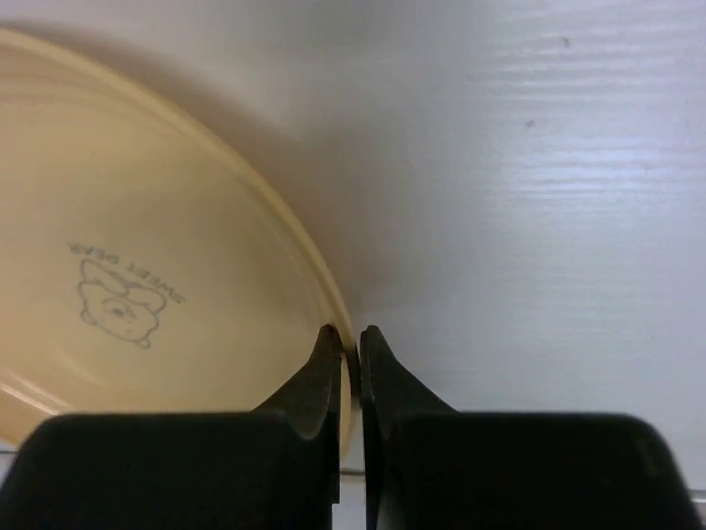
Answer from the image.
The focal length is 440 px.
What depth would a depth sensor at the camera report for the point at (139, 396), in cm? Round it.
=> Estimated at 18 centimeters.
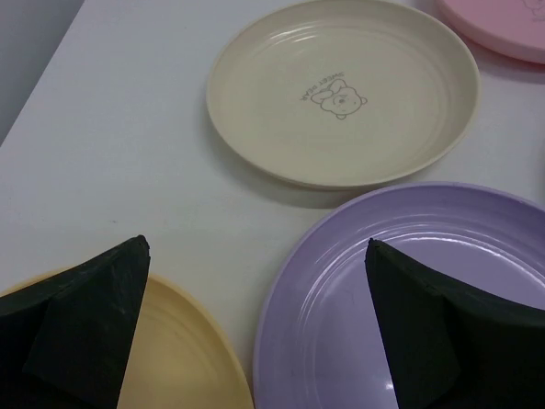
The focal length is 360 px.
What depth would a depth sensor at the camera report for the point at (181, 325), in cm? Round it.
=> Estimated at 19 centimeters.
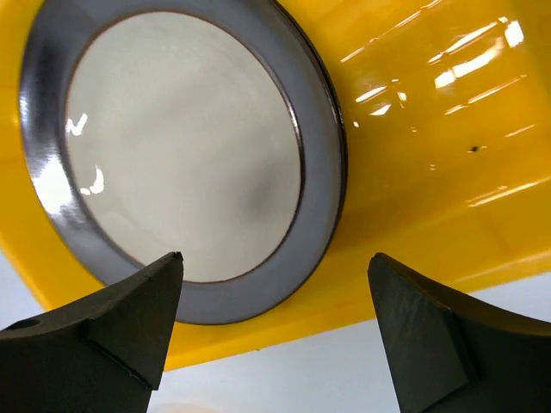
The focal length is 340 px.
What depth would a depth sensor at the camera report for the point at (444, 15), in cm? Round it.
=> Estimated at 17 centimeters.
